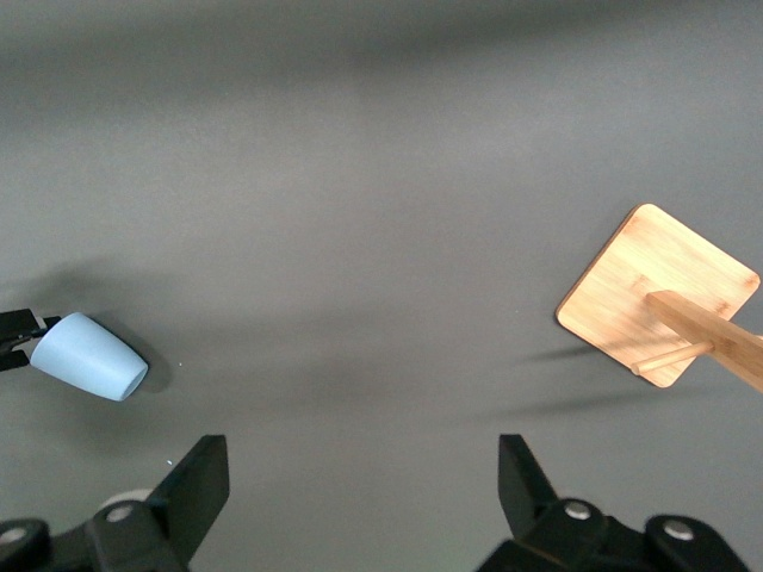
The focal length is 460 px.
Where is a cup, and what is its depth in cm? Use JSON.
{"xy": [78, 352], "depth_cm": 54.0}
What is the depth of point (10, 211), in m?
0.578
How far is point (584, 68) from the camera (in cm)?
47.5
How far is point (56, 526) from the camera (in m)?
0.685
